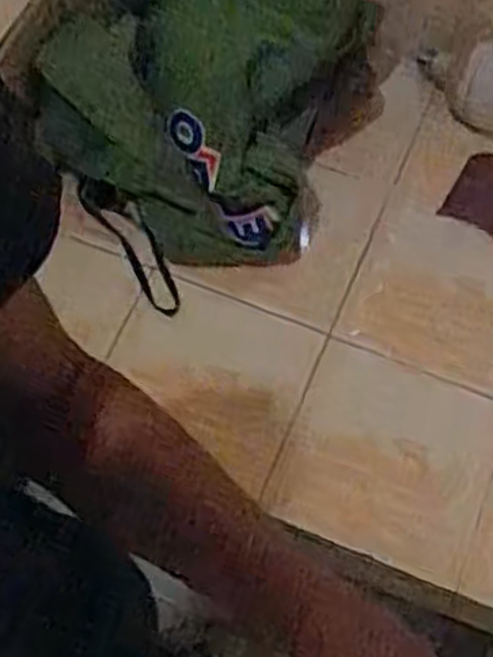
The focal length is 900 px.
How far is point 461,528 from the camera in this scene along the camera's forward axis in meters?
0.847

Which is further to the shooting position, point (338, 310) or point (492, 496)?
point (338, 310)

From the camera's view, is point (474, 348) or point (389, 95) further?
point (389, 95)

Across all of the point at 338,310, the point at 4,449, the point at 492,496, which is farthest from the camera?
the point at 338,310

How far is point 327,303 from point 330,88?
8.96 inches

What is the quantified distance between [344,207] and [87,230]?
283mm

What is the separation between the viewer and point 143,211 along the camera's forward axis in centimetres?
95.8

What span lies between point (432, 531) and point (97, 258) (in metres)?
0.443

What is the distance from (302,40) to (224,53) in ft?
0.272

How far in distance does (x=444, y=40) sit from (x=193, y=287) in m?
0.412

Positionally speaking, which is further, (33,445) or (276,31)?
(276,31)

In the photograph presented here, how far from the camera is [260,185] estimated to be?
3.049 feet

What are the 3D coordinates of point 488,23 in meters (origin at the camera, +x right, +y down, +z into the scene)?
(0.270, -0.341, 1.001)

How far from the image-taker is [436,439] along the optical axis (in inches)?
34.88

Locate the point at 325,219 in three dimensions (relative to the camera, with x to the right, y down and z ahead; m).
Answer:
(0.086, -0.120, 0.984)

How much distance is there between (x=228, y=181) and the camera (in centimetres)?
93.3

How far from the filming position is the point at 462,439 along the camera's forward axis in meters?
0.885

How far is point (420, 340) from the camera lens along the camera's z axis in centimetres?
93.3

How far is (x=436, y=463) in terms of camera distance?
2.874ft

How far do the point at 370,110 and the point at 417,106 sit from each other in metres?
0.091

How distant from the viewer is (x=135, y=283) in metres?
0.961

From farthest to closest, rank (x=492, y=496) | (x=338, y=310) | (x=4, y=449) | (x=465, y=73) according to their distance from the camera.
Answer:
(x=465, y=73) > (x=338, y=310) > (x=492, y=496) > (x=4, y=449)

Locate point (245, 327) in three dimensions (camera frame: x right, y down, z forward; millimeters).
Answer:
(-1, -1, 939)
